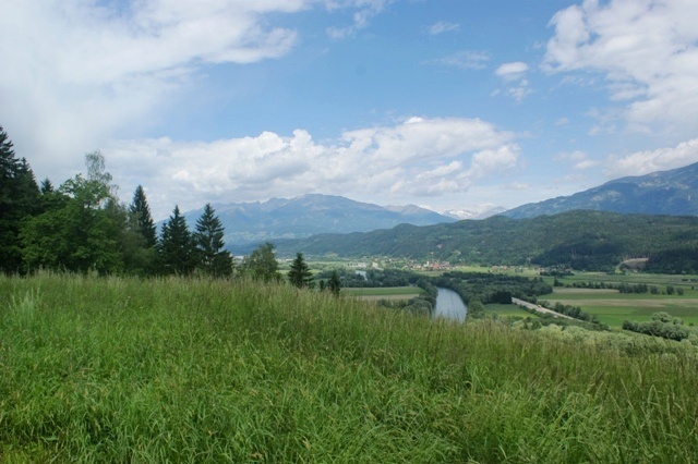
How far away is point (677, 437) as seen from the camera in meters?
2.79

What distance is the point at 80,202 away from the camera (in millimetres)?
30688

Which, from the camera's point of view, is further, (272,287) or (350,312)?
(272,287)

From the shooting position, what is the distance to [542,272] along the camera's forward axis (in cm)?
5434

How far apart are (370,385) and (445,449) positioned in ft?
3.50

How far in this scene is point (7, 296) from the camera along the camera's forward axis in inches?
297

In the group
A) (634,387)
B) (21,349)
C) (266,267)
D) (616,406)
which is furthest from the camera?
(266,267)

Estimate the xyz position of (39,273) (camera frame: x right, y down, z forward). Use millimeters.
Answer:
(-7534, 1023, 9953)

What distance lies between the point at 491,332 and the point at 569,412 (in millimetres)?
2188

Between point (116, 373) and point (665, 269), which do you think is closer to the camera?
point (116, 373)

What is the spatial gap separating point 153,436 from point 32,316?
3.89 meters

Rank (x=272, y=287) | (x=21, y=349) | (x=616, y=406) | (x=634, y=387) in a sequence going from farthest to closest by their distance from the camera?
(x=272, y=287)
(x=21, y=349)
(x=634, y=387)
(x=616, y=406)

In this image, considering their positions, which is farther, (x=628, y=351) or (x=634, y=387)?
(x=628, y=351)

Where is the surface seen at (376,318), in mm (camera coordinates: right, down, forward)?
(411, 1283, 6043)

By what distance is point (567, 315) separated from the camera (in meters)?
16.8

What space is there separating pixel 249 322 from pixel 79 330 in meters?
2.15

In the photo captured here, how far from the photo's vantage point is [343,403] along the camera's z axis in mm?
3682

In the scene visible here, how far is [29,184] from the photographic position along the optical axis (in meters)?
37.3

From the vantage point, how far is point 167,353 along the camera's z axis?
472 centimetres

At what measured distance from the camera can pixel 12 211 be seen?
33656 mm

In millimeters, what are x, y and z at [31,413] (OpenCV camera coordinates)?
(-2755, 1573, 3539)

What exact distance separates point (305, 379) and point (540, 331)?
12.3 feet

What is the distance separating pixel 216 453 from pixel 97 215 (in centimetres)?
3419
